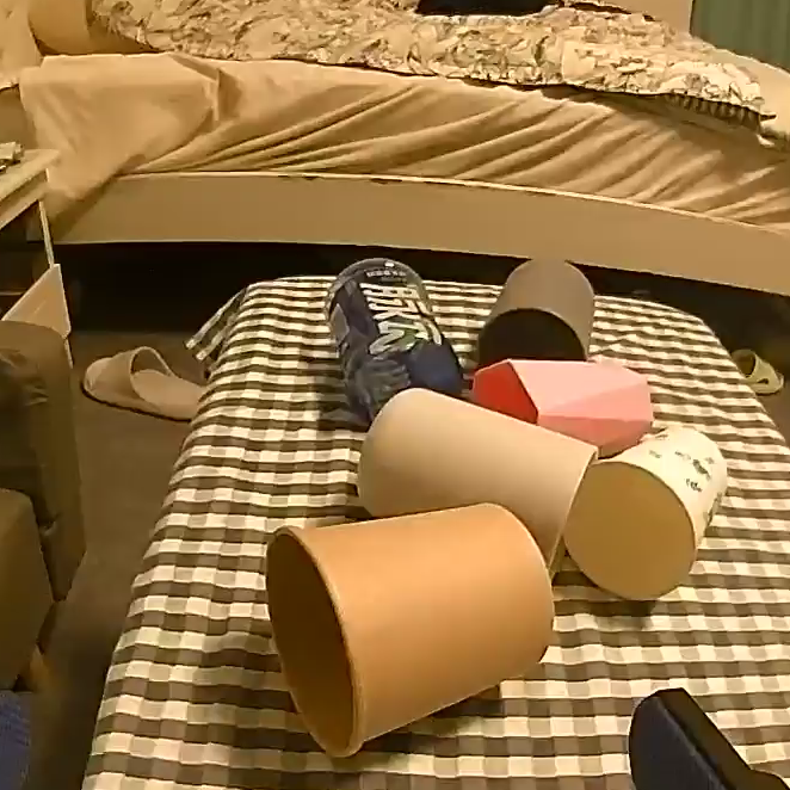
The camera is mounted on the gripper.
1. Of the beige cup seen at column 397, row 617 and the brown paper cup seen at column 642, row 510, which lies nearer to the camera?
Closer: the beige cup
